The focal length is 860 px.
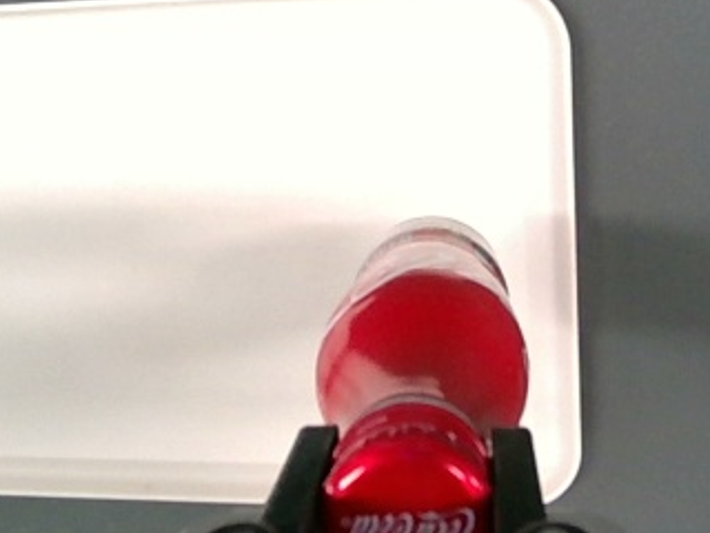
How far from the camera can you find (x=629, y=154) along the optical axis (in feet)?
1.248

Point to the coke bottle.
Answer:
(416,391)

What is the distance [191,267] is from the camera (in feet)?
1.460

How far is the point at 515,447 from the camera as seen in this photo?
140 mm

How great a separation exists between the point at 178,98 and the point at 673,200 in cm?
24.0

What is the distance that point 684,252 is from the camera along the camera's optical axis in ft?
1.277

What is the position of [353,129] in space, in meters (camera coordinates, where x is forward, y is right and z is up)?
(0.404, 0.000, 0.065)

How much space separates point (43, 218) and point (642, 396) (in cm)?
31.4

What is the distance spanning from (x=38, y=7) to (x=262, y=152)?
12.7 centimetres

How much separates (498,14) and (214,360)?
0.227m

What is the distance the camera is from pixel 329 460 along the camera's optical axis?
14.7 centimetres

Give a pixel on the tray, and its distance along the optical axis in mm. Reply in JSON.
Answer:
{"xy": [72, 205], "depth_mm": 448}

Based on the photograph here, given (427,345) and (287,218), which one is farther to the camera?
(287,218)

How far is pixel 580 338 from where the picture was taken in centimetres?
41.4

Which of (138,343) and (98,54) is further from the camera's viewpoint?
(138,343)

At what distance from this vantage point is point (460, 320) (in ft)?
0.624

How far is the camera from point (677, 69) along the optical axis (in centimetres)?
36.4

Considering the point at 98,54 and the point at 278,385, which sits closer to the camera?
the point at 98,54

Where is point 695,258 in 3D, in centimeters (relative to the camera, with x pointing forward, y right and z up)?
(38.9, 16.1, 0.3)
